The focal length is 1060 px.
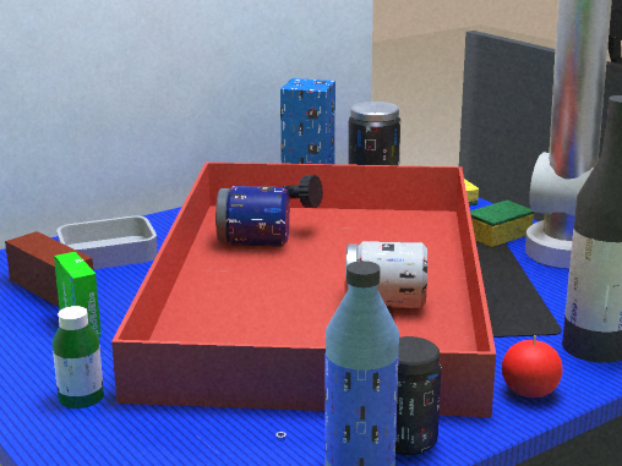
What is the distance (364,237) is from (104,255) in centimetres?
37.8

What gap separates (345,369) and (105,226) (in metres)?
0.697

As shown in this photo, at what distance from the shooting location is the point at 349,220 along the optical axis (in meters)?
1.621

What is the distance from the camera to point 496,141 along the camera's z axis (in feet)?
6.387

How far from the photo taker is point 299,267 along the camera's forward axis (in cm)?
145.9

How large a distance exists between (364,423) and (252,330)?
1.127 ft

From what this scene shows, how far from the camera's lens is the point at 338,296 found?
4.502 ft

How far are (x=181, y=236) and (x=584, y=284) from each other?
0.555m

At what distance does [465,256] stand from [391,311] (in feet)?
0.553

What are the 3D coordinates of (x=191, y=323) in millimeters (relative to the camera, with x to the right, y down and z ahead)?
(-148, 112, 1302)

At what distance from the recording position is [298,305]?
1349mm

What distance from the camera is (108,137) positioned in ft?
5.356

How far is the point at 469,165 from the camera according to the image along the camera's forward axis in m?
2.021

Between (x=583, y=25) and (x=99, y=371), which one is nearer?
(x=99, y=371)

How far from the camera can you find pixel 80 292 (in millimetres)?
1243

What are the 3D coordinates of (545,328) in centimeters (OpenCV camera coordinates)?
(28.6, 11.7, 129.0)

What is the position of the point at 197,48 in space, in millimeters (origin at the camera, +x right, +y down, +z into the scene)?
(-180, -293, 1676)

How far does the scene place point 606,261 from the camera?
1167 mm

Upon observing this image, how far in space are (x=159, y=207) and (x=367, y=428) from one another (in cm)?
84.4
